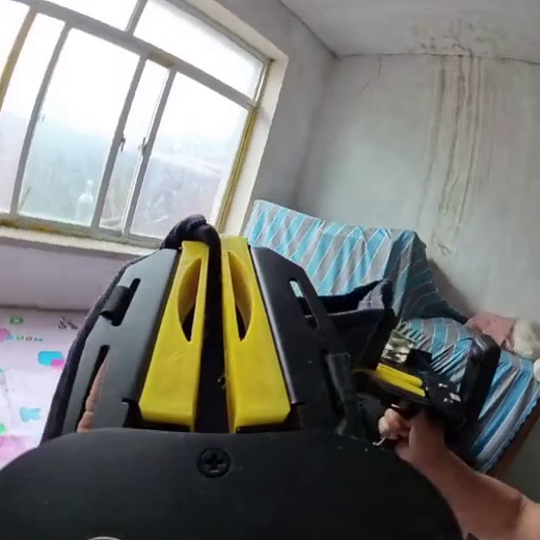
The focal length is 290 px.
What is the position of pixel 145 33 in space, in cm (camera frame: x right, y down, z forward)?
(-74.1, -154.1, 138.2)

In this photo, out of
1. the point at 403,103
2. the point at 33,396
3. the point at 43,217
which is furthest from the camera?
the point at 403,103

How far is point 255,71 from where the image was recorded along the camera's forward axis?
209.7cm

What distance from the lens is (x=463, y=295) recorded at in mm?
1813

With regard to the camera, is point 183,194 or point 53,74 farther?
point 183,194

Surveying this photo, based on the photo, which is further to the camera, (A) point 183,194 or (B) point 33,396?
(A) point 183,194

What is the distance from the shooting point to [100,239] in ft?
5.803

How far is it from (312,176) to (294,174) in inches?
6.29

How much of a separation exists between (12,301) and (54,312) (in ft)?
0.925

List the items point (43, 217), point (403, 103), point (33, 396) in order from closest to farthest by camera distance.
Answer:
point (33, 396) < point (43, 217) < point (403, 103)

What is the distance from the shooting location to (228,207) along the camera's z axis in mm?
2427

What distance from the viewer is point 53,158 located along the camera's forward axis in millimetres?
1359

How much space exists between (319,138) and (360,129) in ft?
1.324

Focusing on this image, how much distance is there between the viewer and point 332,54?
236.3 cm

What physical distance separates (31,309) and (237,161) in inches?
75.35

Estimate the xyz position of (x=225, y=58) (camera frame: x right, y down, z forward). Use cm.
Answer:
(-27.6, -162.4, 186.8)

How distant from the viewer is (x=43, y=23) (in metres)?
0.928

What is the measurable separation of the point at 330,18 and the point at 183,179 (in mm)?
1833

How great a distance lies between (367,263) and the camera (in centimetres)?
156.5

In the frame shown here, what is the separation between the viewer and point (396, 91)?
2052 mm

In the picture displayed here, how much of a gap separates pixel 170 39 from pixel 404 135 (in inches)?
73.54

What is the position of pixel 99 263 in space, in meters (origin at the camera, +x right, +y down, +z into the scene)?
(-1.089, -0.027, 1.656)
